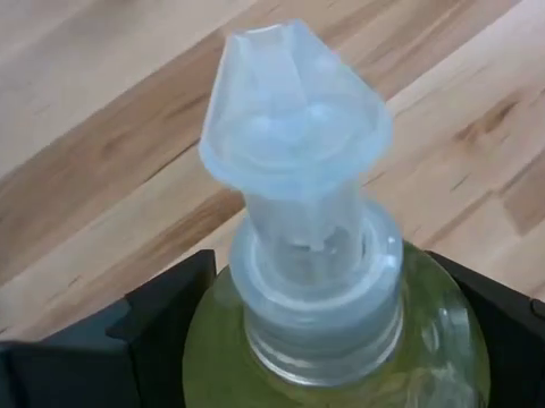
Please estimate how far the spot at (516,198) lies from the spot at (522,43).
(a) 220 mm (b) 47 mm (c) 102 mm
c
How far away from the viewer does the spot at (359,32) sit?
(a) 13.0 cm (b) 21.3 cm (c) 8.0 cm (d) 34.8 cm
b
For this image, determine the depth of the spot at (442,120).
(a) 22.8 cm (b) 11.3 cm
a
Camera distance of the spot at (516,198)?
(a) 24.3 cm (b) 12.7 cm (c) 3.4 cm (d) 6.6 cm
a
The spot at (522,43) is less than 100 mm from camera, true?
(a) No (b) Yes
a
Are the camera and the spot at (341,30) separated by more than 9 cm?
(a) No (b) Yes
b
